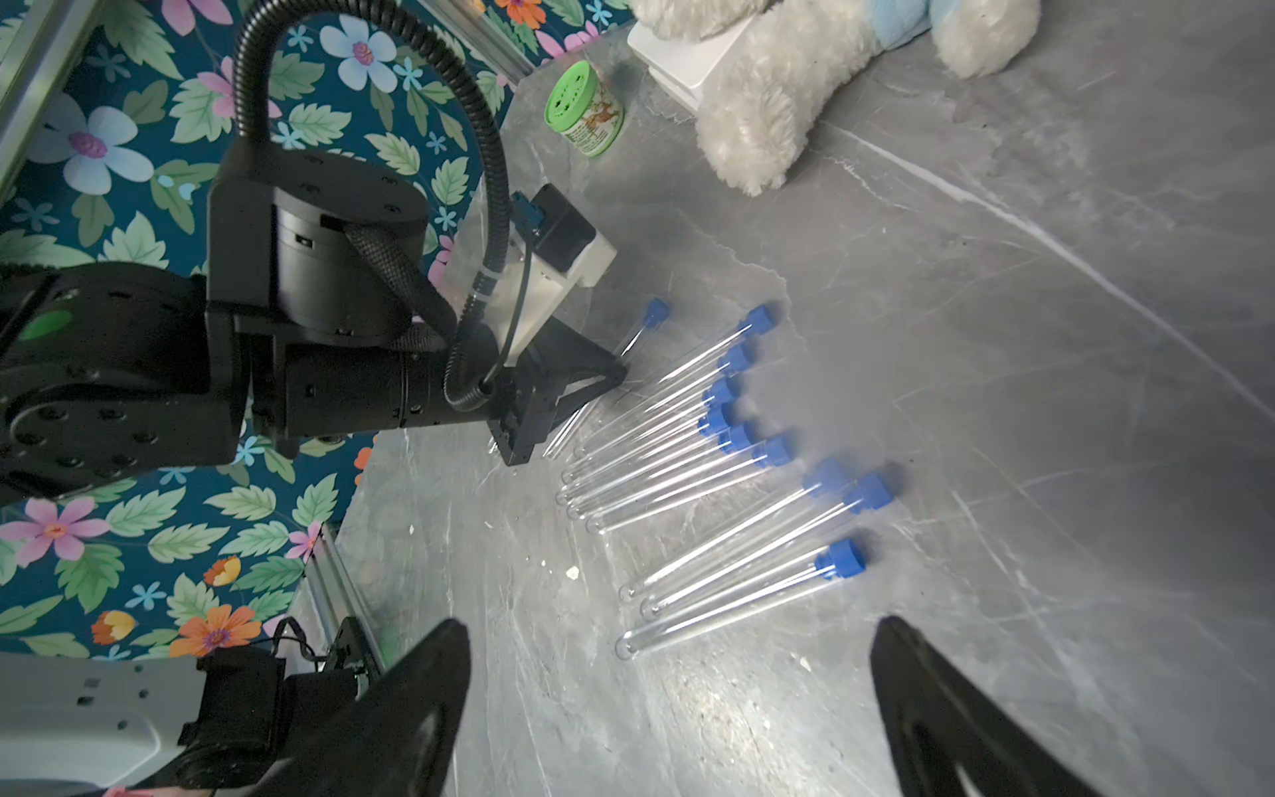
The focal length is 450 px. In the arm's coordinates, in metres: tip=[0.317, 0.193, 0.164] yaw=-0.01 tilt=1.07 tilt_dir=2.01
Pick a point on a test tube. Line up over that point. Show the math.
Test tube: pixel (834, 566)
Spot straight below the gripper: (867, 633)
Error right in the image ~ -0.007 m
Error up in the image ~ 0.026 m
Image right, in the arm's axes = (cos(yaw), sin(yaw)) = (cos(-0.01), sin(-0.01)) = (1.000, -0.010)
Image up, in the arm's axes = (-sin(yaw), cos(yaw)) = (0.010, 1.000)
Move = error right * image right + error up * image up = -0.007 * (1.000, -0.010) + 0.026 * (0.010, 1.000) = (-0.007, 0.026) m
Goal = tip + move = (0.317, 0.193) + (-0.007, 0.026) = (0.310, 0.219) m
Distance to move = sqrt((-0.007)**2 + 0.026**2) = 0.027 m
Lined up to begin with (within 0.02 m)? 0.027 >= 0.02, so no
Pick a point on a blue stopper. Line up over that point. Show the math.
Blue stopper: pixel (870, 493)
Spot straight below the gripper: (867, 633)
Error right in the image ~ 0.012 m
Error up in the image ~ 0.057 m
Image right, in the arm's axes = (cos(yaw), sin(yaw)) = (cos(-0.01), sin(-0.01)) = (1.000, -0.010)
Image up, in the arm's axes = (-sin(yaw), cos(yaw)) = (0.010, 1.000)
Move = error right * image right + error up * image up = 0.012 * (1.000, -0.010) + 0.057 * (0.010, 1.000) = (0.013, 0.057) m
Goal = tip + move = (0.317, 0.193) + (0.013, 0.057) = (0.330, 0.250) m
Distance to move = sqrt(0.013**2 + 0.057**2) = 0.058 m
Lined up to begin with (within 0.02 m)? 0.058 >= 0.02, so no
